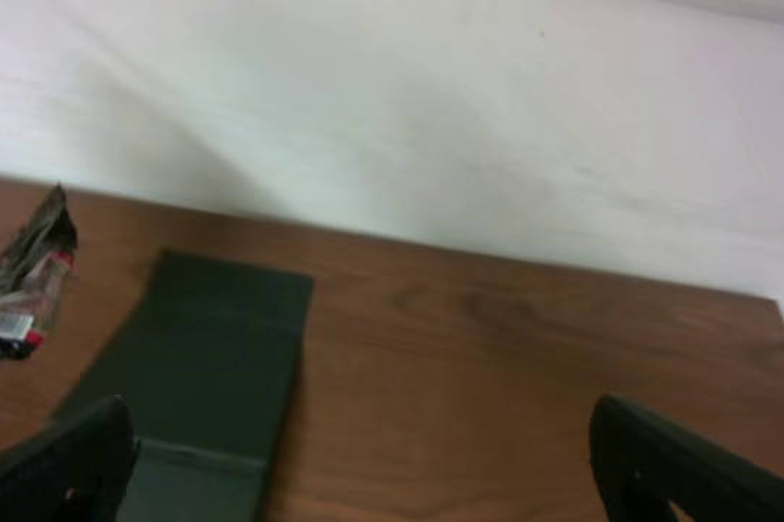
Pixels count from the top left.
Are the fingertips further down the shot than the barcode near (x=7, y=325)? yes
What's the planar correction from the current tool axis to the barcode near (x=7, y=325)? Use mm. 211 to the left and 83 down
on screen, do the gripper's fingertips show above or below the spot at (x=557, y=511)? above
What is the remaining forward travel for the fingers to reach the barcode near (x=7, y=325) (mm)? 167
